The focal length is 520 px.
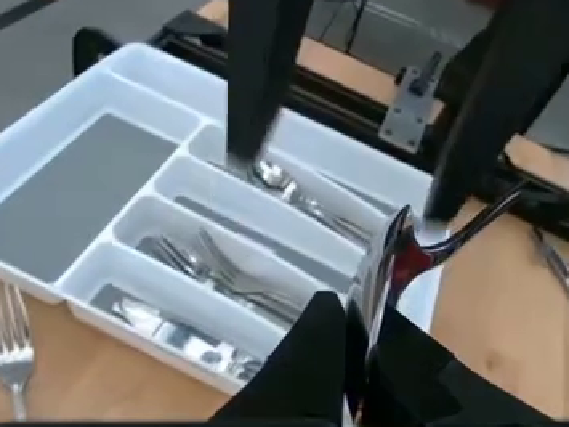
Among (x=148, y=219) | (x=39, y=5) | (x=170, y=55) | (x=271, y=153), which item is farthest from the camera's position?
(x=39, y=5)

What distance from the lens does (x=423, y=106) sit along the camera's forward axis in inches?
26.35

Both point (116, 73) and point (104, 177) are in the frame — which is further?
point (116, 73)

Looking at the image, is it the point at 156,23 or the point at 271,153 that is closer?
the point at 271,153

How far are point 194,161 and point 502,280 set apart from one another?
0.339 metres

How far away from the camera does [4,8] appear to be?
2055 millimetres

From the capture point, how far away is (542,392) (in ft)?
1.505

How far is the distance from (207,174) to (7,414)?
248 millimetres

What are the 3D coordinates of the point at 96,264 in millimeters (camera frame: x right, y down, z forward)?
(-142, 38, 394)

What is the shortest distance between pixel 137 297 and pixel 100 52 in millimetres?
321

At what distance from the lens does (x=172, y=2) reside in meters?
2.403

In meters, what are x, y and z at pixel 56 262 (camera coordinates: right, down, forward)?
(-0.184, 0.040, 0.421)

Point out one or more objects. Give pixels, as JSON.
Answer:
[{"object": "spoon", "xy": [393, 252]}]

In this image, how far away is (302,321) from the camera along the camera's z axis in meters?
0.088

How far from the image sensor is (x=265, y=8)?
98 millimetres

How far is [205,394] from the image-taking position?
38.3 cm

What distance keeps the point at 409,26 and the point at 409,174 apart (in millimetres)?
2341

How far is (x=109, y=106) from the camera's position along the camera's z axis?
0.552 meters
